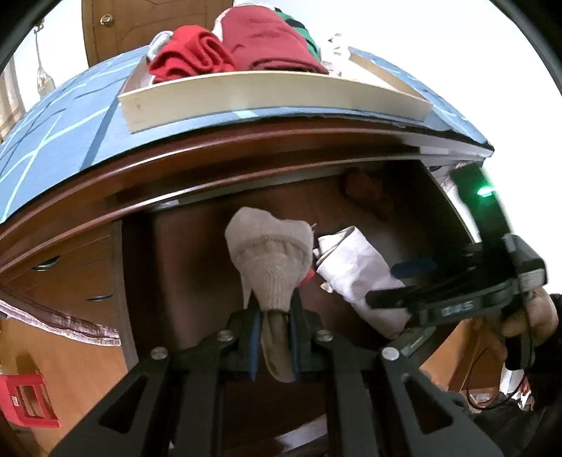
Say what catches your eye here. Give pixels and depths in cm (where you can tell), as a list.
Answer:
- open dark wooden drawer (196, 281)
- cream tray (274, 96): 12.3 cm
- white garment (361, 277)
- blue patterned tabletop (63, 119)
- red plastic stool (28, 397)
- beige knitted garment (270, 260): 10.4 cm

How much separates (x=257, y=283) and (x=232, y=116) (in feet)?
0.345

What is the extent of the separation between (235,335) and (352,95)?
0.582 feet

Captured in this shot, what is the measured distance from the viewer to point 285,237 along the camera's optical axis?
0.354 feet

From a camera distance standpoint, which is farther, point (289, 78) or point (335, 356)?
point (289, 78)

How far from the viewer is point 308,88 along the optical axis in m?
0.122

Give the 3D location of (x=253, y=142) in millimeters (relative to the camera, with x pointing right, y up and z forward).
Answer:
(-15, 63, 131)

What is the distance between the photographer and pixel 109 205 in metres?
0.132

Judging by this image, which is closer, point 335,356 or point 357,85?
point 335,356

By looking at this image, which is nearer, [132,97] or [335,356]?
[335,356]

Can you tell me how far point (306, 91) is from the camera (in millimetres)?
125

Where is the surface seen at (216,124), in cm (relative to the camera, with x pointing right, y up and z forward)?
(-3.7, 7.2, 11.8)

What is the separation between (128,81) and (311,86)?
0.517 feet

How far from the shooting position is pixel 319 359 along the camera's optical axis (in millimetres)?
67

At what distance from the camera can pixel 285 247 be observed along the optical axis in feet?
0.351

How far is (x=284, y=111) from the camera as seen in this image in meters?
0.130

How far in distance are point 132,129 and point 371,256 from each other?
29.3 cm

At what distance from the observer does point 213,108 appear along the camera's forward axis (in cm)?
11.9
